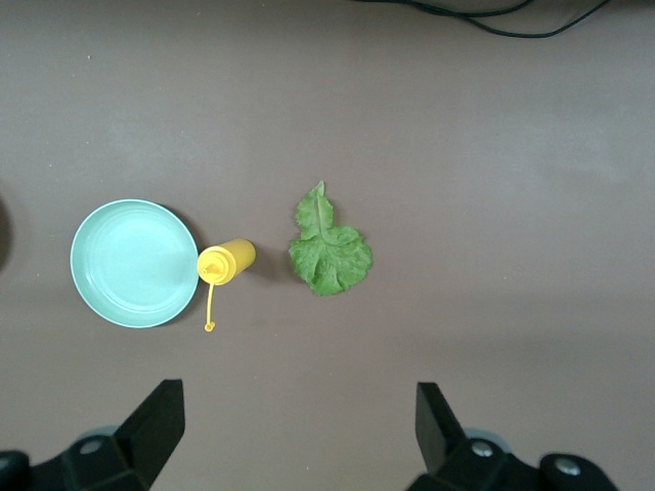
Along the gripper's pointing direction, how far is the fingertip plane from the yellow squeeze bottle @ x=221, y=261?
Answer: 30.7 centimetres
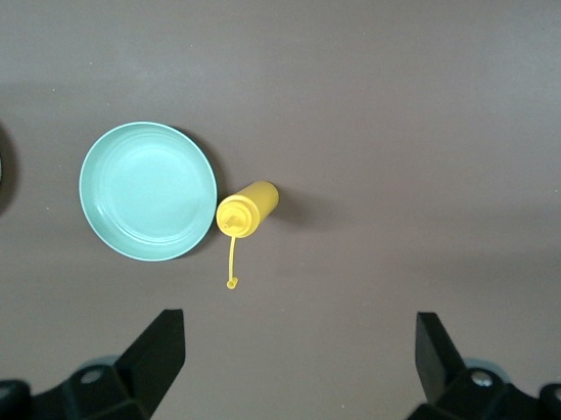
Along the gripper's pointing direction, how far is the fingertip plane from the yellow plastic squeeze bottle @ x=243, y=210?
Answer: 25.6 centimetres
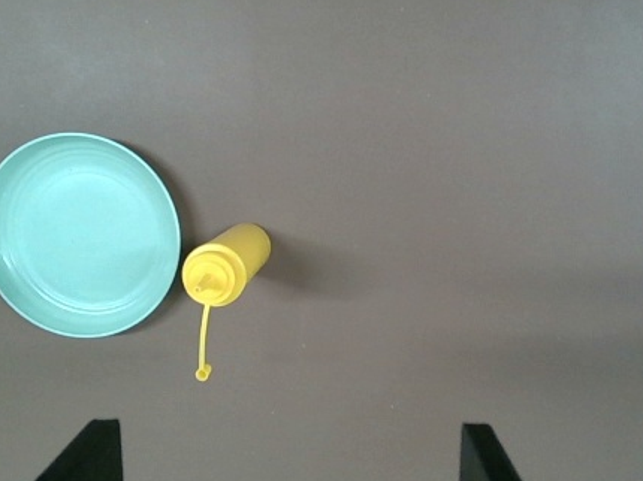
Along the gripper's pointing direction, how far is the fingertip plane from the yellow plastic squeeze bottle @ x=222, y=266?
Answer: 25.4 centimetres
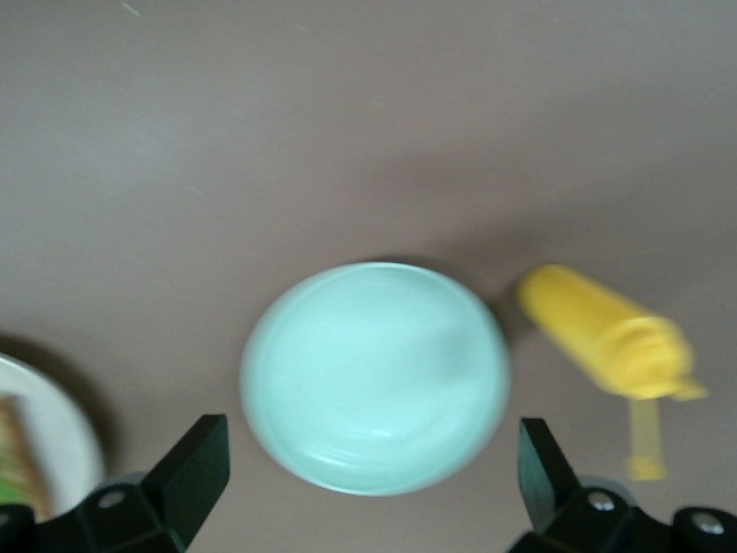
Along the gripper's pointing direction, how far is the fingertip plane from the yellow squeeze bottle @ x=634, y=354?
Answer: 10.0 centimetres
